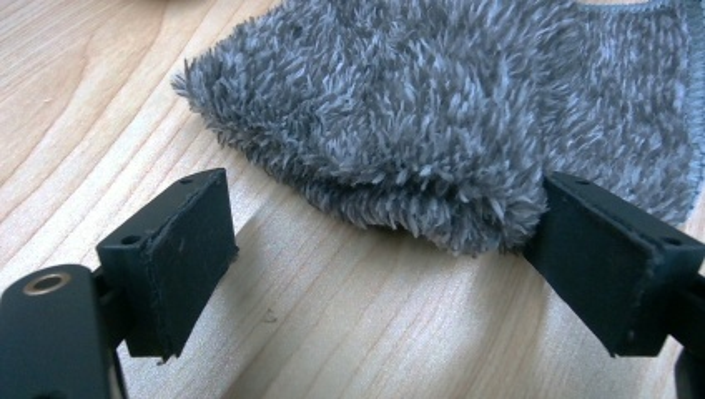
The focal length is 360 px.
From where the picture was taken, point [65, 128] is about 12 cm away.
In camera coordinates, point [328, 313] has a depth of 10 cm.
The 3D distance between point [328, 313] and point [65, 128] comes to 11 cm.
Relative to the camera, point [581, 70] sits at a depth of 11 cm.
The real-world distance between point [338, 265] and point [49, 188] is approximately 9 cm.
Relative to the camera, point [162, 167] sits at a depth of 11 cm.
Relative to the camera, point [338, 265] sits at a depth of 10 cm.
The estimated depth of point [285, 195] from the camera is 11 cm.
